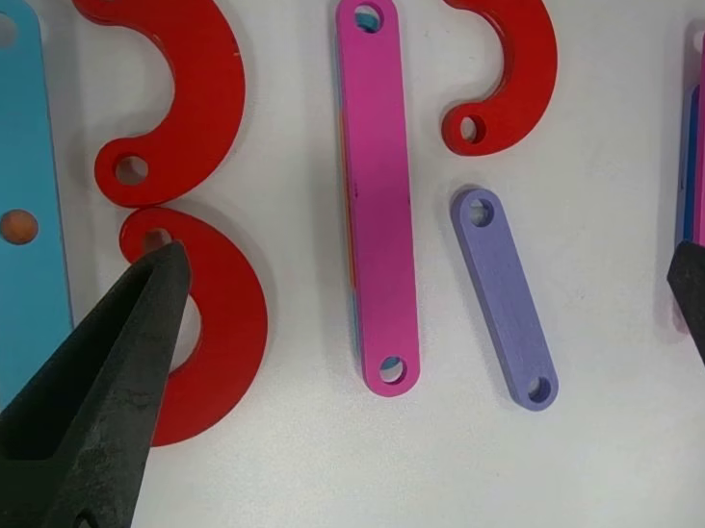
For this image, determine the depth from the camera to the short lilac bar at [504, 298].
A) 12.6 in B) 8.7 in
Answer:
B)
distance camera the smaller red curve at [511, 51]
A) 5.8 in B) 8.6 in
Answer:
B)
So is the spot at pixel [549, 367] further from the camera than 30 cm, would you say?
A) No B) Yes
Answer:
A)
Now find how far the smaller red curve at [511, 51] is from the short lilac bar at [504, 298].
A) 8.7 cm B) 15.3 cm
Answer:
A)
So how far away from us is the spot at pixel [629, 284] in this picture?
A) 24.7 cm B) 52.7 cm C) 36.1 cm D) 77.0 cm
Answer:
A)
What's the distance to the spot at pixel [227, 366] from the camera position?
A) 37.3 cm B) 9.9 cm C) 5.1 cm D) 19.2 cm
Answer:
D)
